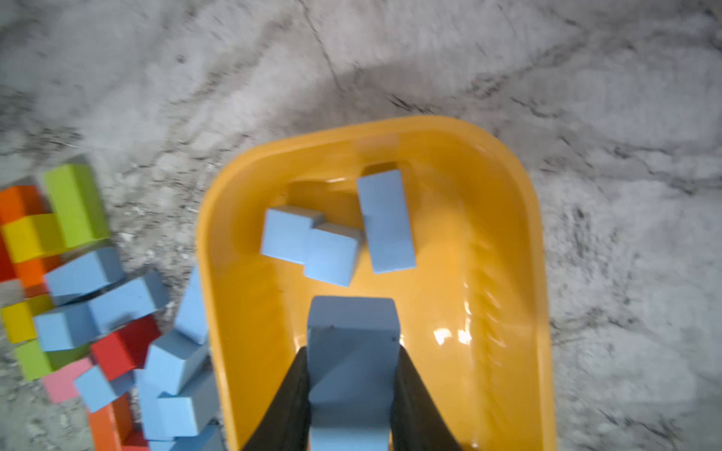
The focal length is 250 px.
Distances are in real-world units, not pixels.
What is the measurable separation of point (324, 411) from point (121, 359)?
21.1 centimetres

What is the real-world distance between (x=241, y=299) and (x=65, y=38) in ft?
0.851

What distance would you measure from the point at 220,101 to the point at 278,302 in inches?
5.89

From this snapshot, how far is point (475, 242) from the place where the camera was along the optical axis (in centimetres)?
16.3

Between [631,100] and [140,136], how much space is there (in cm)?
34.6

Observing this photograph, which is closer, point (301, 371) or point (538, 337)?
point (301, 371)

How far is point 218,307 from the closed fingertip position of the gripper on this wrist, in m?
0.085

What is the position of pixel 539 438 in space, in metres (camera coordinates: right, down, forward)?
(0.087, 0.095, 0.117)

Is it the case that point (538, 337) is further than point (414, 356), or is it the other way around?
point (414, 356)

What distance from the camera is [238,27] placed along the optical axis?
18.5 centimetres

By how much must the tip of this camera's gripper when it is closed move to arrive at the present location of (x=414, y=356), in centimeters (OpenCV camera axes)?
(4.5, 4.3, 8.8)

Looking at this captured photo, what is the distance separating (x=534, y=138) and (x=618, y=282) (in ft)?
0.332

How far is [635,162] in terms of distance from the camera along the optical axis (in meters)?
0.154

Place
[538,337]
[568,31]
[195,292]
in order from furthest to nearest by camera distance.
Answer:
[195,292]
[568,31]
[538,337]

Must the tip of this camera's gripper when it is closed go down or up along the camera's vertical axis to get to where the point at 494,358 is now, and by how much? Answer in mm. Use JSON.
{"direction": "down", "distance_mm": 31}

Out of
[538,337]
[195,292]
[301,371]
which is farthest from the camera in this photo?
[195,292]

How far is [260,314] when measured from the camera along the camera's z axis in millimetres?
171

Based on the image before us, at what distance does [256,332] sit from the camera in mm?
166

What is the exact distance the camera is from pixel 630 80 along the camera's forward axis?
15.0 cm

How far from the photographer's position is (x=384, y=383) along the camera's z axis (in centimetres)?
7.8

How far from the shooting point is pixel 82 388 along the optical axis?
0.666ft

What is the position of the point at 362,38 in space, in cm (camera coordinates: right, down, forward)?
(0.7, -11.5, 17.2)

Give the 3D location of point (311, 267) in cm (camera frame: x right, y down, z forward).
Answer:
(-2.5, 2.8, 15.8)

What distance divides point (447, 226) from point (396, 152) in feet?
0.207

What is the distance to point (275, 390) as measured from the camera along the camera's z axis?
0.584 feet

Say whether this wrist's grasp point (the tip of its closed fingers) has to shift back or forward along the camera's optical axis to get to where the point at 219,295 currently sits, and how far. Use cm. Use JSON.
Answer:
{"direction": "forward", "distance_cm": 4.3}
